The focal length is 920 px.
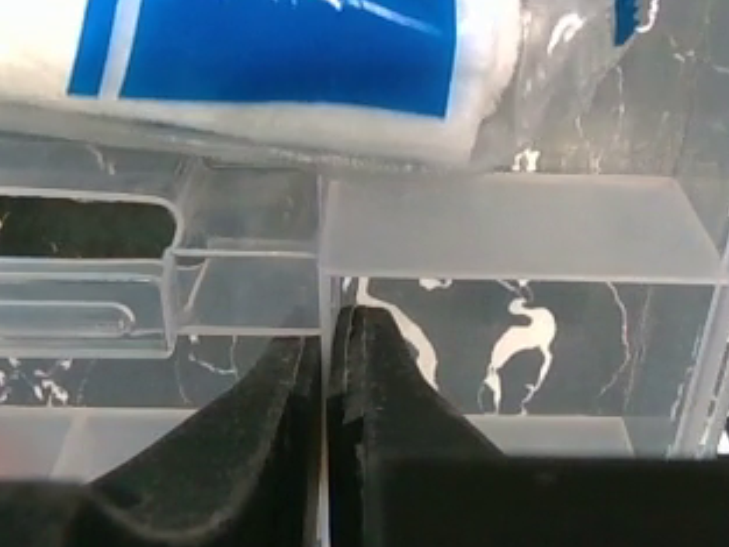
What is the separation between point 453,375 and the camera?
307 millimetres

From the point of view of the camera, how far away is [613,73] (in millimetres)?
268

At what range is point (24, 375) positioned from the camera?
306 millimetres

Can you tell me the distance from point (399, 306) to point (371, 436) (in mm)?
208

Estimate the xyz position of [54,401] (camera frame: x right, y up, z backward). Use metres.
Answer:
(-0.102, -0.042, -0.307)

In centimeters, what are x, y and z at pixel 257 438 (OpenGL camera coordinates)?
(-1.0, -1.6, -9.0)

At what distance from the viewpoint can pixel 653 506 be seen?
0.034 m

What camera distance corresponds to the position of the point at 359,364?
115mm

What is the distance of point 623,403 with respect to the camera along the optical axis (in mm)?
308

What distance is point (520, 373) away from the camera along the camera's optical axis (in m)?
0.305

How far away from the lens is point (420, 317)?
11.77 inches

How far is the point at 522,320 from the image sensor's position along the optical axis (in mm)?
298

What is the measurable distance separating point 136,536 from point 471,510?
1.7cm

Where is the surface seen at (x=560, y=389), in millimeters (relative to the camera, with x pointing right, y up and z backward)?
(65, -39, -307)
